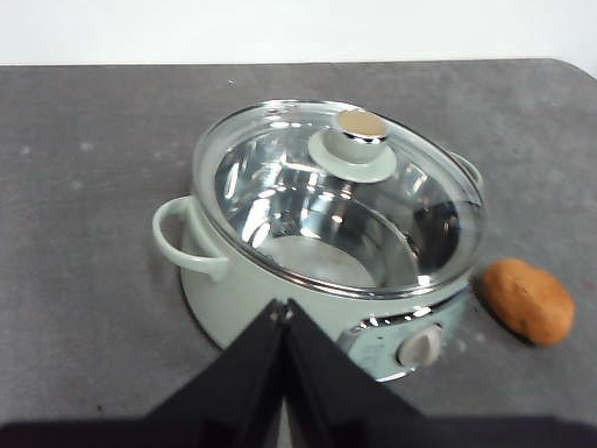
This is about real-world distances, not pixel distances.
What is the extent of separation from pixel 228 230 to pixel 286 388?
9.77 inches

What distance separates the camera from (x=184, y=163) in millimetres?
625

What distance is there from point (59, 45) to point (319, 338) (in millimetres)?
749

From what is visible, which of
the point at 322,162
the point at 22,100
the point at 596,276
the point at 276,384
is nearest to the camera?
the point at 276,384

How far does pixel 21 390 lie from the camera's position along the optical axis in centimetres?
39.2

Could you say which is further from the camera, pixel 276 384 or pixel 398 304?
pixel 398 304

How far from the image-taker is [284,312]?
0.122 metres

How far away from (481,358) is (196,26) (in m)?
0.595

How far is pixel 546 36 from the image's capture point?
1.054 m

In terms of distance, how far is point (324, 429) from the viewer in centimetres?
7.9

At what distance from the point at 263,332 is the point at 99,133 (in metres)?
0.594

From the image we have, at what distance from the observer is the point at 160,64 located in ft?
2.579

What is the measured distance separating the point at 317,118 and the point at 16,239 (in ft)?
1.007

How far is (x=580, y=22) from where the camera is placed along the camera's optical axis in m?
1.058

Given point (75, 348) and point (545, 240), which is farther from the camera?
point (545, 240)

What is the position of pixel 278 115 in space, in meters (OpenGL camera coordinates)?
(-0.018, 0.100, -0.482)

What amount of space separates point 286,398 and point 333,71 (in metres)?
0.810

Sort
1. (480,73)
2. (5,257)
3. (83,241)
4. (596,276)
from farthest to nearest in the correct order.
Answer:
(480,73) → (596,276) → (83,241) → (5,257)

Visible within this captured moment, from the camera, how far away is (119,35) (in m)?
0.742

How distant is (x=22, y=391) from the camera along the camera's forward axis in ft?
1.285

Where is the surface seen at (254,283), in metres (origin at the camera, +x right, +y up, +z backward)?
(-0.030, -0.040, -0.355)

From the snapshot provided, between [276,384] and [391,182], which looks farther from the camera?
[391,182]

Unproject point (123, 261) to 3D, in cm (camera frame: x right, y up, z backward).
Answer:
(-16.6, -3.5, -50.0)
